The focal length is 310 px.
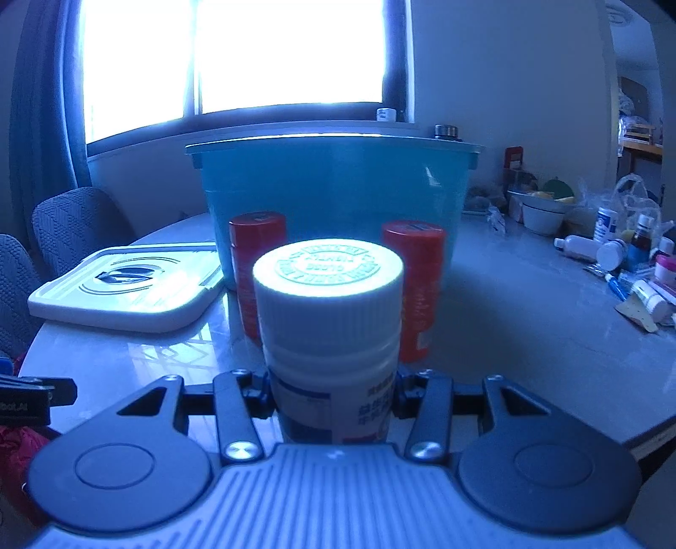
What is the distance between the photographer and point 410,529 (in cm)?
3.5

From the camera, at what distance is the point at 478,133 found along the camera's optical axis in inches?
30.30

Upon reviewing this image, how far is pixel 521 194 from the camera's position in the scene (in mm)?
560

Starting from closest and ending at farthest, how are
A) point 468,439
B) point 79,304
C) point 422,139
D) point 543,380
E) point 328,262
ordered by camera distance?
point 328,262 → point 468,439 → point 543,380 → point 422,139 → point 79,304

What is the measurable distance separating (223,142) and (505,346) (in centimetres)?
31.9

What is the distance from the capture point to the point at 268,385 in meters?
0.097

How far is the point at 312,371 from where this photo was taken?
7.8 centimetres

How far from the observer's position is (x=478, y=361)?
0.240m

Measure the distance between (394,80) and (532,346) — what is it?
0.908 m

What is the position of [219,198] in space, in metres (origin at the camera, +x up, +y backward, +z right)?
(0.087, -0.299, -0.118)

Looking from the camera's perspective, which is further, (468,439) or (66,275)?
(66,275)

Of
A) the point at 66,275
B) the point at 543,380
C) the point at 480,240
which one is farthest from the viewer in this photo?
the point at 480,240

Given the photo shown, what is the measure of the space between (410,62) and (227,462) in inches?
38.66

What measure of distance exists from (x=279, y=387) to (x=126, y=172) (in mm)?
1122

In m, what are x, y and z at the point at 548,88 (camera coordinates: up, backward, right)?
(0.613, -0.677, 0.673)

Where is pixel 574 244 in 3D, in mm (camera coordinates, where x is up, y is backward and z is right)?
(72, -457, 444)

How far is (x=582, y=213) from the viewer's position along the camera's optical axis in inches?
21.31

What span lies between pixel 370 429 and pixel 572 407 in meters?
0.197

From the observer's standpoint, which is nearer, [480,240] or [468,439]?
[468,439]

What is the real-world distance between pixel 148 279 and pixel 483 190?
2.736 ft

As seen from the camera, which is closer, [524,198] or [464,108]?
[524,198]

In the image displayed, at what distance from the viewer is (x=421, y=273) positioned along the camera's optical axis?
21.0 centimetres

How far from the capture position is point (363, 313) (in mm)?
73
